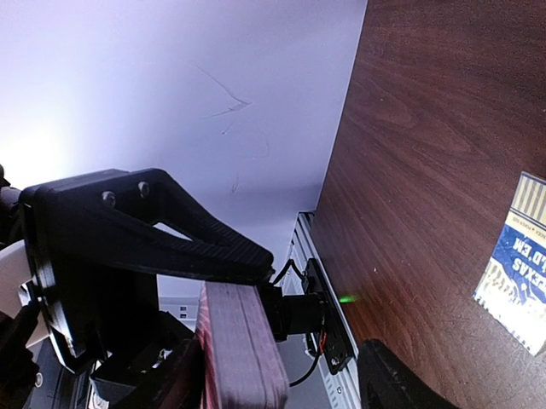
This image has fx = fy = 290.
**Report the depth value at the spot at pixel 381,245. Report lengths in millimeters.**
310 mm.

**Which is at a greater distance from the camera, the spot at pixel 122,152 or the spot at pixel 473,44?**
The spot at pixel 122,152.

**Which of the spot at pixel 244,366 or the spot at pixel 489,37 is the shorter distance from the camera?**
The spot at pixel 244,366.

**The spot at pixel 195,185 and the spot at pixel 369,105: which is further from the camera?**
The spot at pixel 195,185.

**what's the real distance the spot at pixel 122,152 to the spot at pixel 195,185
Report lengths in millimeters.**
152 mm.

